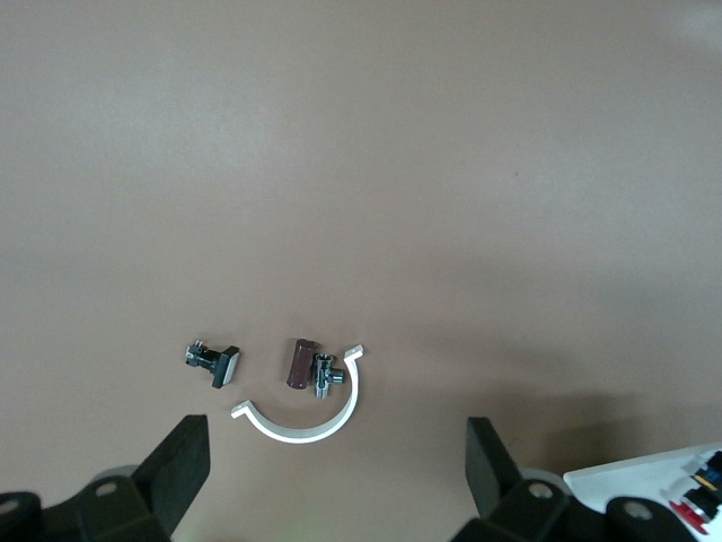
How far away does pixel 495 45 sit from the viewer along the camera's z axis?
0.533 m

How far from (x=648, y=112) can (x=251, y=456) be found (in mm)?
709

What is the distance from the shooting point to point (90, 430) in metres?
0.603

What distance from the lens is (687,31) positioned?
1.779 ft

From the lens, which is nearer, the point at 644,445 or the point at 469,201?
the point at 469,201

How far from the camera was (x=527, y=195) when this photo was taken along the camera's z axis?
0.571 m

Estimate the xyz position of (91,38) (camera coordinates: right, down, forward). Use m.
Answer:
(-0.320, -0.278, 0.509)

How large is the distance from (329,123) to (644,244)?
453 millimetres

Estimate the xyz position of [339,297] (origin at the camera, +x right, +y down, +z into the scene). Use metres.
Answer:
(-0.034, 0.029, 0.585)

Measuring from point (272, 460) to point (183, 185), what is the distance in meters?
0.397

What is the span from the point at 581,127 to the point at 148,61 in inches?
21.33

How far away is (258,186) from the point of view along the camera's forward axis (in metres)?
0.552

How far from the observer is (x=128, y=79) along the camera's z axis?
519mm

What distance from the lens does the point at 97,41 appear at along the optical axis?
0.509m

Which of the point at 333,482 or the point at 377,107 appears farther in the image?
the point at 333,482

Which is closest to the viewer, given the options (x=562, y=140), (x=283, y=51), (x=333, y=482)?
(x=283, y=51)

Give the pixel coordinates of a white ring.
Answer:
[301, 435]

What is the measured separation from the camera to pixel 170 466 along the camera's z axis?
0.406ft
